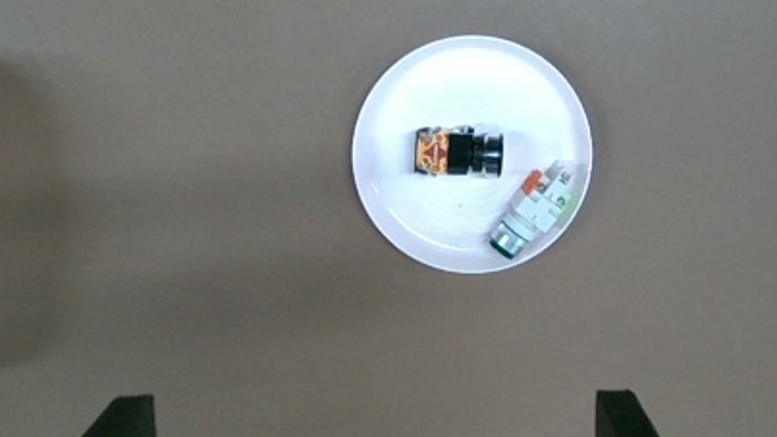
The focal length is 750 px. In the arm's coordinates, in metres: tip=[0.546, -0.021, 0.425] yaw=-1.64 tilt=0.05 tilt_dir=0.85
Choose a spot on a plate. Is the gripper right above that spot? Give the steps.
Plate: at (486, 83)
Spot straight below the gripper: (427, 170)
Gap right in the image ≈ 0.047 m
Gap up in the image ≈ 0.063 m
Image right, in the arm's axes = (cos(yaw), sin(yaw)) = (cos(-1.64), sin(-1.64)) = (-0.069, -0.998)
Image up, in the arm's axes = (-sin(yaw), cos(yaw)) = (0.998, -0.069)
Move = gap right × image right + gap up × image up = 0.047 × (-0.069, -0.998) + 0.063 × (0.998, -0.069) = (0.060, -0.051) m
Target = tip + move = (0.546, -0.021) + (0.060, -0.051) = (0.606, -0.072) m
Length of the move = √(0.060² + (-0.051)²) = 0.079 m
Lined up (within 0.02 m)? 0.079 ≥ 0.02, so no
